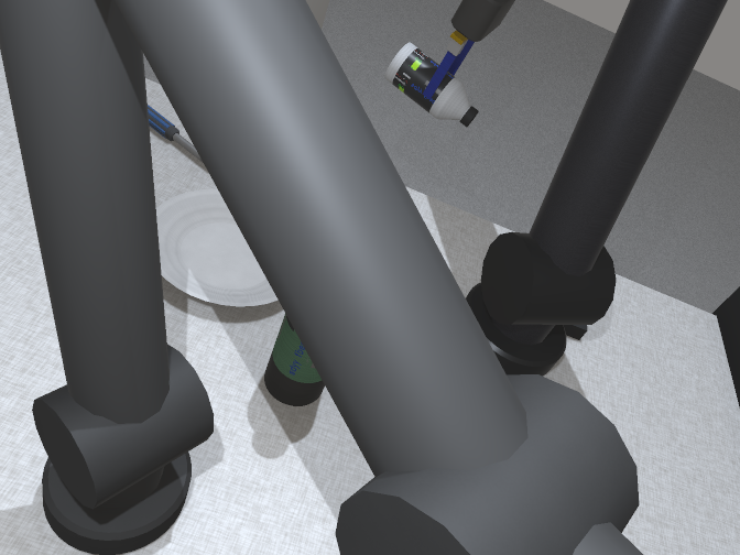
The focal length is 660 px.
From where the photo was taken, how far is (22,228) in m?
0.685

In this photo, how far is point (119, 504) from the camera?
49.1cm

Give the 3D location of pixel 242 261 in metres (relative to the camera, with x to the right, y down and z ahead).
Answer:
(-0.141, -0.018, 0.742)

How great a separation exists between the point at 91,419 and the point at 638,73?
0.512 m

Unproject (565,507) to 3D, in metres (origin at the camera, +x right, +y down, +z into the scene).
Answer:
(0.066, 0.077, 0.217)

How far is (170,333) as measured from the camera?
65.4cm

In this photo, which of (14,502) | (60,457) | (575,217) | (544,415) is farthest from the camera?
(575,217)

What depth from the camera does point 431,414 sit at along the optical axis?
218 mm

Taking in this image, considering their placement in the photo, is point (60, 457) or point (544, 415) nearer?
point (544, 415)

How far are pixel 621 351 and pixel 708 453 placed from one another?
0.157 metres

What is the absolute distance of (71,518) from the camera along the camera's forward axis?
480 millimetres

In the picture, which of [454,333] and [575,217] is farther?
[575,217]

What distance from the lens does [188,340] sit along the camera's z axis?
0.654m

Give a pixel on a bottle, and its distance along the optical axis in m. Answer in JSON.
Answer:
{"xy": [417, 77], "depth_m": 0.966}

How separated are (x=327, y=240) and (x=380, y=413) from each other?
0.061 meters

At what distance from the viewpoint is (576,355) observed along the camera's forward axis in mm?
814

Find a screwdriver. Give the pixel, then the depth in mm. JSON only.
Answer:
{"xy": [169, 131], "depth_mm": 836}

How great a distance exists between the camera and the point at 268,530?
0.551m

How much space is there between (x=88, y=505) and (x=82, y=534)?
2.08 inches
